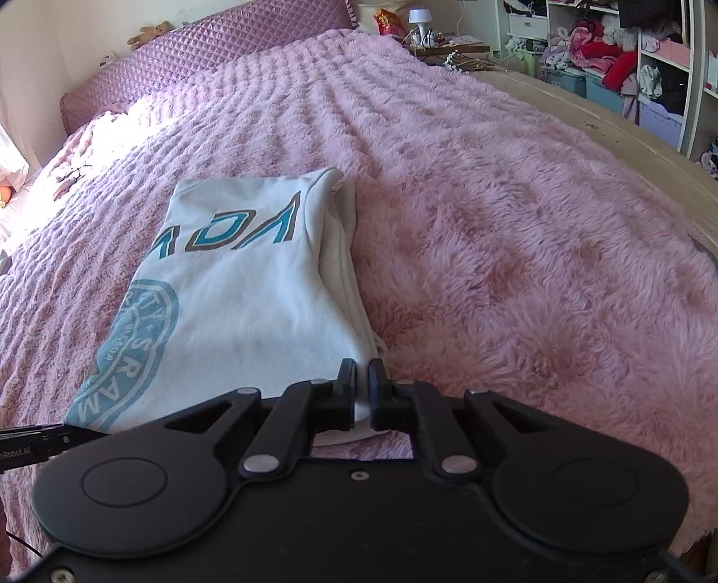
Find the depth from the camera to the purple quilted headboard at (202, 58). about 1.37 m
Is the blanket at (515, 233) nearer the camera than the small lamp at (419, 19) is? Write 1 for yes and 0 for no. 1
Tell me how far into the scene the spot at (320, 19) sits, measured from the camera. about 1.39 m
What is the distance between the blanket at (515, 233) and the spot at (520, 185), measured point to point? about 0.07 m
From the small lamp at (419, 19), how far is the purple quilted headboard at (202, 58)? about 1.19 m
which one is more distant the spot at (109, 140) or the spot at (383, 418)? the spot at (109, 140)
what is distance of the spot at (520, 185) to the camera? about 0.27 m
